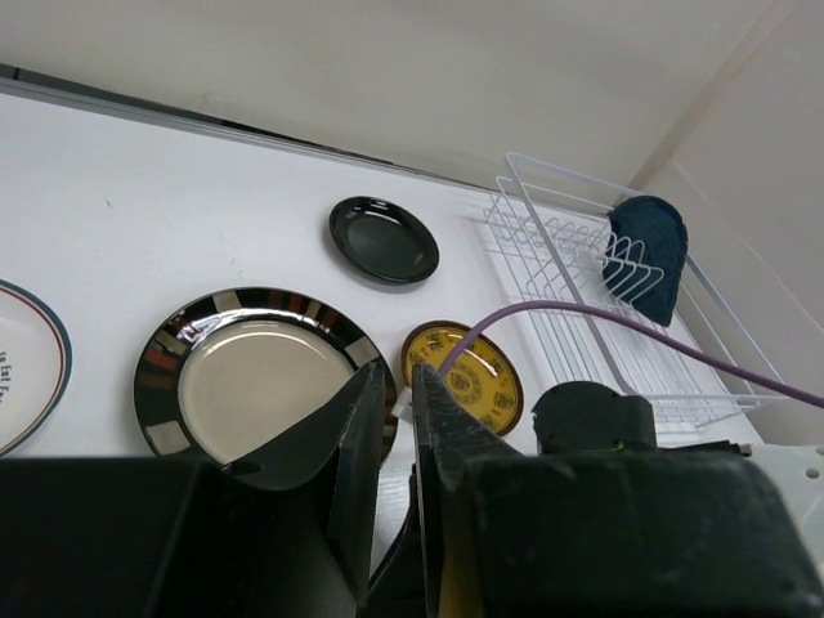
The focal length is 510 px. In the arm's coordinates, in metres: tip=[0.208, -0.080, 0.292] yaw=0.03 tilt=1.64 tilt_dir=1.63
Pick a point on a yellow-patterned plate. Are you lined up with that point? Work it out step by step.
Yellow-patterned plate: pixel (482, 380)
Going straight down, the gripper lands at: (235, 601)
Gap right in the picture ≈ 0.220 m
Gap up in the picture ≈ 0.249 m
Picture right, in the arm's axes = (cos(yaw), sin(yaw)) = (cos(0.03), sin(0.03)) = (1.000, 0.030)
Picture up, in the arm's axes = (-sin(yaw), cos(yaw)) = (-0.030, 1.000)
Move = gap right × picture right + gap up × picture up = 0.220 × (1.000, 0.030) + 0.249 × (-0.030, 1.000) = (0.213, 0.256) m
Goal = tip + move = (0.208, -0.080) + (0.213, 0.256) = (0.421, 0.176) m
Distance to move = √(0.213² + 0.256²) = 0.333 m
Lined up (within 0.02 m)? 0.333 ≥ 0.02, so no
